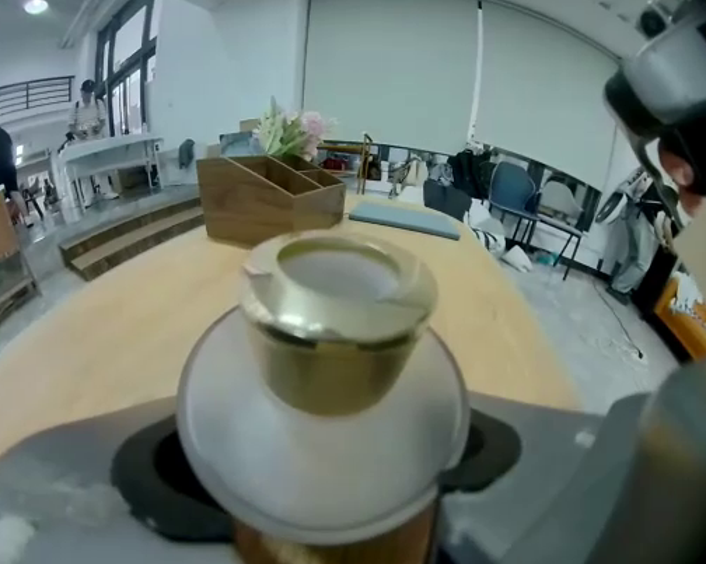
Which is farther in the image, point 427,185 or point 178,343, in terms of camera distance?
point 427,185

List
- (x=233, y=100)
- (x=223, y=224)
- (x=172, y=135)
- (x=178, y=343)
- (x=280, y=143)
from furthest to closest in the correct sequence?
(x=172, y=135), (x=233, y=100), (x=280, y=143), (x=223, y=224), (x=178, y=343)

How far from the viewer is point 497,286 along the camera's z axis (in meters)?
0.246

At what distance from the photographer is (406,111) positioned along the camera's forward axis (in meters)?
1.634

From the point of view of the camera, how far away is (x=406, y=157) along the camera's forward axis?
187.5cm

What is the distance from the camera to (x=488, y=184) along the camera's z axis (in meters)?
1.701

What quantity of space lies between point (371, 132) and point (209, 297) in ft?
7.201

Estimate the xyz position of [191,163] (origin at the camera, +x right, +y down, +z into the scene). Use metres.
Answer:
(-1.853, -1.424, 1.842)

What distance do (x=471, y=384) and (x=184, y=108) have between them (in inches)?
134.61

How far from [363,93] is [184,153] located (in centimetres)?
203.1

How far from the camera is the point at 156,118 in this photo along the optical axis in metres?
1.719

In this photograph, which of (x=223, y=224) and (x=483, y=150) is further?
(x=483, y=150)

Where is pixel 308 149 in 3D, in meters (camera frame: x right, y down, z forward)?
(-0.072, -0.236, 0.330)

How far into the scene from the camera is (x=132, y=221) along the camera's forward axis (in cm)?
109.3

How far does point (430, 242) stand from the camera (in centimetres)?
33.9

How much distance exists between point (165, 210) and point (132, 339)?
2052mm

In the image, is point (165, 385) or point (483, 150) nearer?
point (165, 385)

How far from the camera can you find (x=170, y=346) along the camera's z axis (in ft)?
0.356

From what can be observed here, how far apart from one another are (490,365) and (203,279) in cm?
25.8

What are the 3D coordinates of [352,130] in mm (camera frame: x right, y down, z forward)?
(32, -1461, 1795)

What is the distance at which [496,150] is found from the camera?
166.2 centimetres

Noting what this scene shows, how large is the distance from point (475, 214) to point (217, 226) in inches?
73.47

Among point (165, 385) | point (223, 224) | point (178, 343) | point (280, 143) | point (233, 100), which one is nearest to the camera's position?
point (165, 385)
